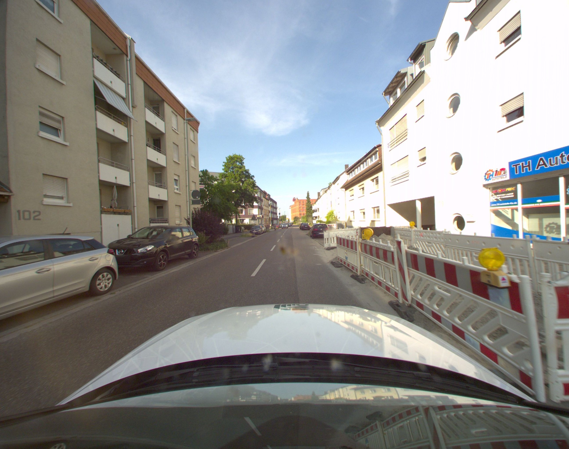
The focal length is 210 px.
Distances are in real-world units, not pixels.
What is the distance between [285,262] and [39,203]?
33.6 feet

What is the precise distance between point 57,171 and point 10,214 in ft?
8.04

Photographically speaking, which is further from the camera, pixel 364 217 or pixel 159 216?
pixel 364 217

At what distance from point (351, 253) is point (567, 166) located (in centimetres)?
634

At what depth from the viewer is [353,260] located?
626 centimetres

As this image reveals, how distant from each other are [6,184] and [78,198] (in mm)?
2509

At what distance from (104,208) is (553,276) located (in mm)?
15674

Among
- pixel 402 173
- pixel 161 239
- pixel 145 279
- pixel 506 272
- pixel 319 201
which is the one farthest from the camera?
pixel 319 201

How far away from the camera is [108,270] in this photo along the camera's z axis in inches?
205

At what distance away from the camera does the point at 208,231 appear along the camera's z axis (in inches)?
554

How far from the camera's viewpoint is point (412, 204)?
17770 millimetres

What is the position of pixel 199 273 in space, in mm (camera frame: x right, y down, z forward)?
(-2924, 1644, 6987)

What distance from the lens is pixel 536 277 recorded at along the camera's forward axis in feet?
5.76

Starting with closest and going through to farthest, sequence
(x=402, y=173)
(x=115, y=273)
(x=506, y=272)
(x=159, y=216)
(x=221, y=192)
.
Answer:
(x=506, y=272), (x=115, y=273), (x=402, y=173), (x=159, y=216), (x=221, y=192)

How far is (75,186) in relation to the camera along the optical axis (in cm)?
1014

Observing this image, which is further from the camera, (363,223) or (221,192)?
(221,192)

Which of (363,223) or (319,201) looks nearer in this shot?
(363,223)

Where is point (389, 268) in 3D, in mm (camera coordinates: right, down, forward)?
(1916, 842, 4018)

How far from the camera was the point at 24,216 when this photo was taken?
8.12 meters

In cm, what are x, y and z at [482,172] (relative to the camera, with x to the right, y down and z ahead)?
(772, -199, 847)

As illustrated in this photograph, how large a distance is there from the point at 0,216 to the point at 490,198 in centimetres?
1872

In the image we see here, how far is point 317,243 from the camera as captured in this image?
1546 centimetres

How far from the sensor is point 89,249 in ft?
16.3
